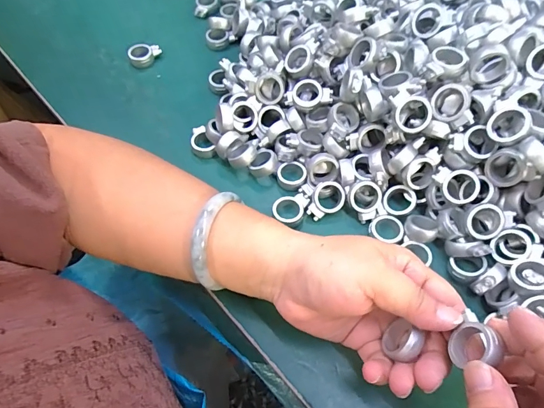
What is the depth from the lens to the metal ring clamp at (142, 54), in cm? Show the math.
Opposite edges: (126, 54), (162, 54)
True span across the view ≈ 3.8 cm
Apparent span = 162 − 126 = 36 px
Focal length ≈ 370 px
Distance from the camera = focal length × true span / apparent span = 370 × 3.8 / 36 = 39.1 cm
